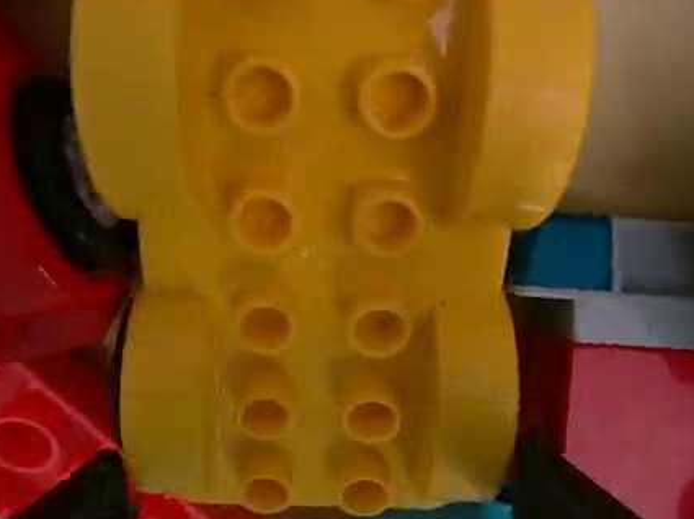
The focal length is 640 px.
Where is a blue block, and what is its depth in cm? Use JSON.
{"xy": [564, 253], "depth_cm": 9.3}
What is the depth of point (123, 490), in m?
0.09
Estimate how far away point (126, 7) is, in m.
0.07
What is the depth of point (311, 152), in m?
0.08
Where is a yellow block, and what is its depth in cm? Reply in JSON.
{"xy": [332, 66], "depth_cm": 7.7}
